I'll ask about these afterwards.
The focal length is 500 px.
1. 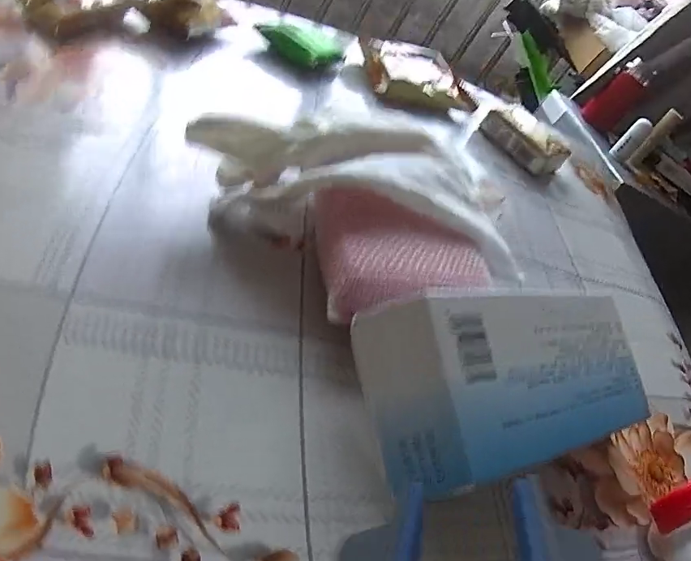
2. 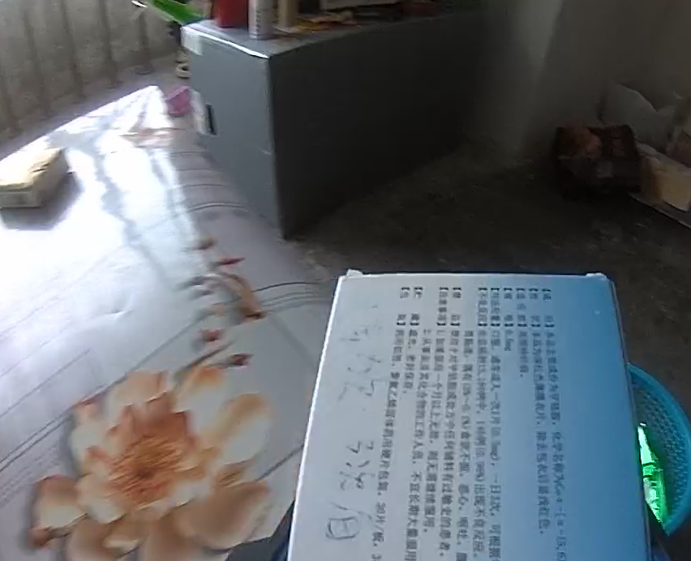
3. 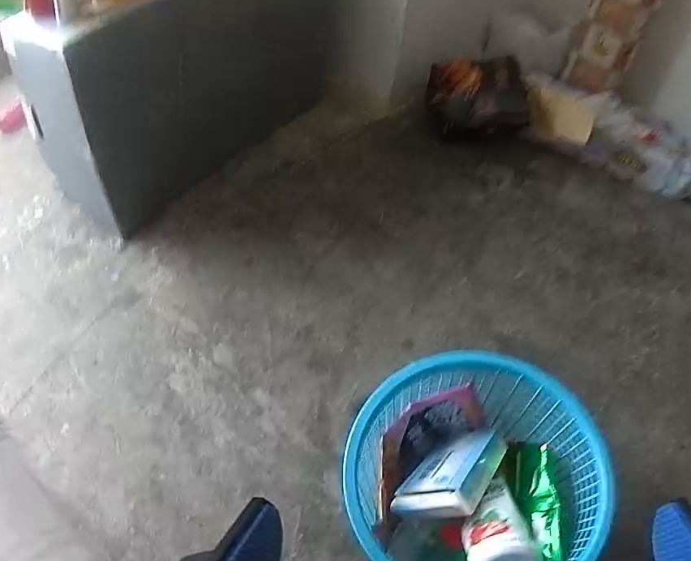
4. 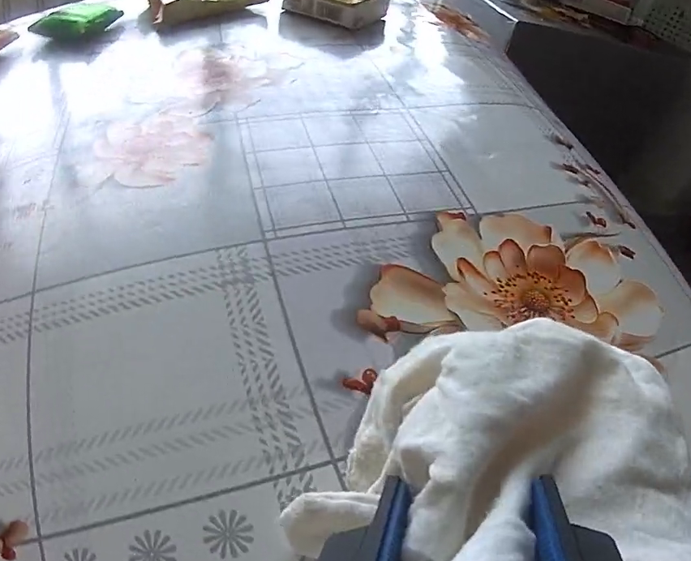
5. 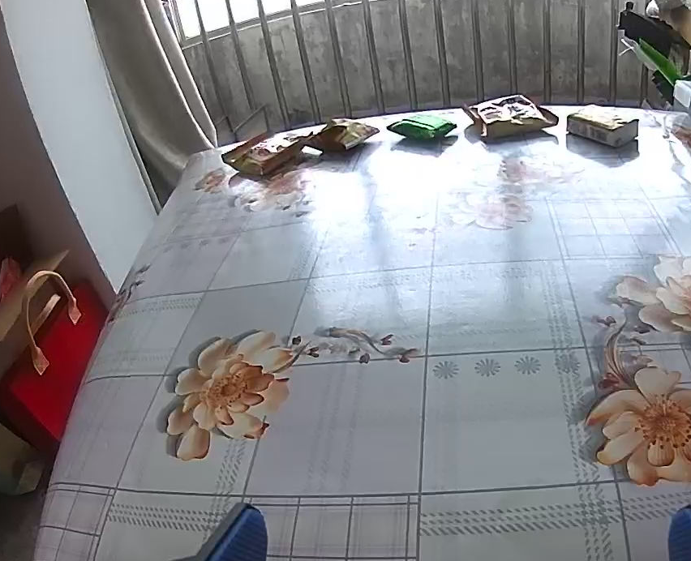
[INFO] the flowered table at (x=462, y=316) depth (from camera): 330 mm
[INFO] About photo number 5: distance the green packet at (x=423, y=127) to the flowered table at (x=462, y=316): 338 mm
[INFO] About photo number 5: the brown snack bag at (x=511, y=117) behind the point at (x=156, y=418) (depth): 244 mm
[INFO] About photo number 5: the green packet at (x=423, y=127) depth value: 591 mm
